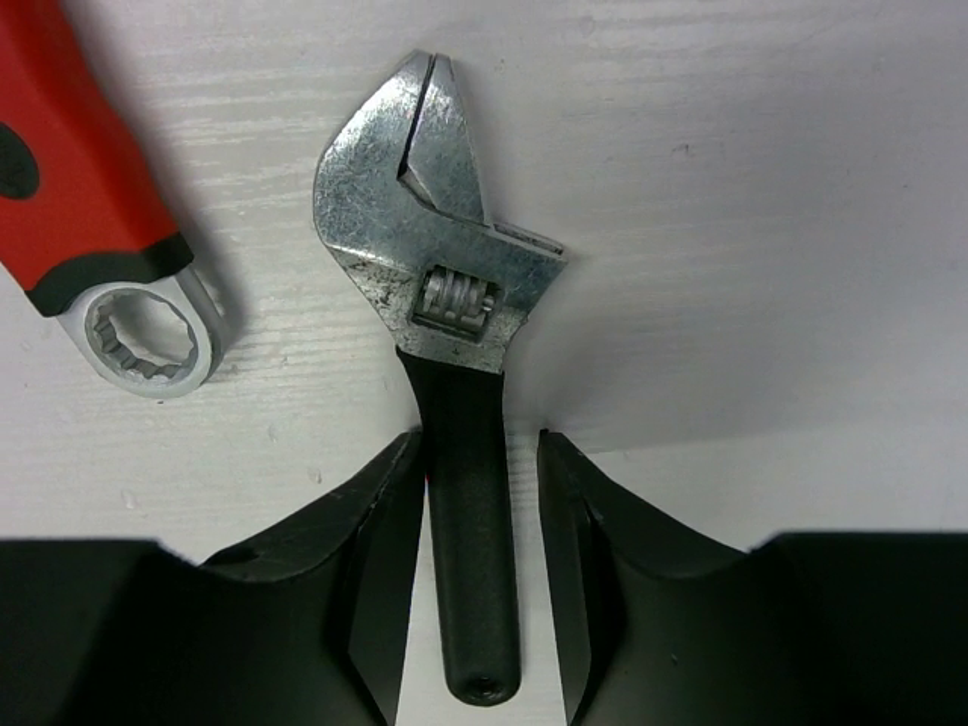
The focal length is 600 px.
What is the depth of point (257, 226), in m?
0.122
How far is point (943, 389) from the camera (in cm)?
13.8
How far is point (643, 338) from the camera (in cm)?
13.3
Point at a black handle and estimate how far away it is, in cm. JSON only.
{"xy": [459, 400], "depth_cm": 13.4}
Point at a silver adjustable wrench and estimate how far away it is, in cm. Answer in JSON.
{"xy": [451, 279], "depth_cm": 12.0}
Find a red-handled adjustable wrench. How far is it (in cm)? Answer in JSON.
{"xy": [88, 230], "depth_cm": 10.9}
